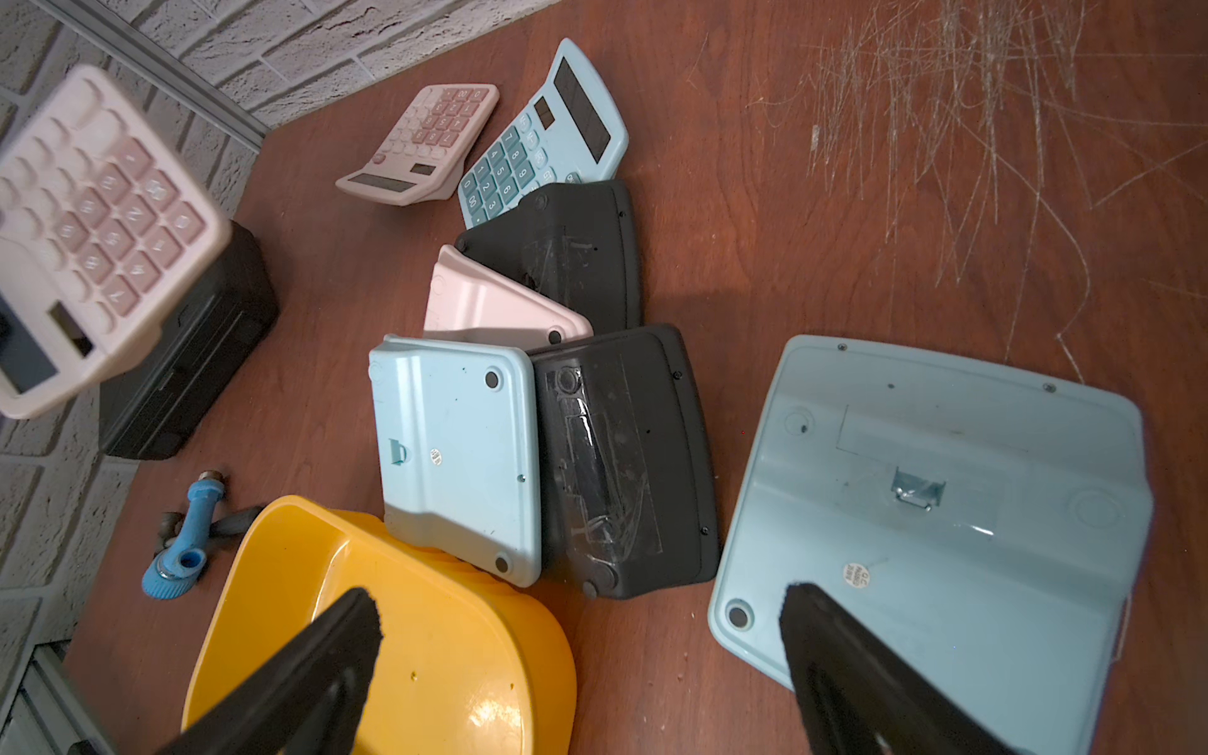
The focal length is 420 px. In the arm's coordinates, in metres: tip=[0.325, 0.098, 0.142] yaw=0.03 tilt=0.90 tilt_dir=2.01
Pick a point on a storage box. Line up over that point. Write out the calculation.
Storage box: pixel (262, 555)
Where the gripper would land: (701, 571)
Error right in the picture ≈ -0.280 m
Error up in the picture ≈ -0.002 m
Picture right, in the arm's axes = (cos(yaw), sin(yaw)) = (cos(0.03), sin(0.03)) = (1.000, 0.030)
Picture up, in the arm's axes = (-sin(yaw), cos(yaw)) = (-0.030, 1.000)
Move = error right × picture right + error up × picture up = -0.280 × (1.000, 0.030) + (-0.002) × (-0.030, 1.000) = (-0.280, -0.010) m
New position = tip + move = (0.325, 0.098) + (-0.280, -0.010) = (0.045, 0.088) m
Distance to move = √((-0.280)² + (-0.010)²) = 0.280 m
Lined up before the move (within 0.02 m)? 0.280 ≥ 0.02, so no
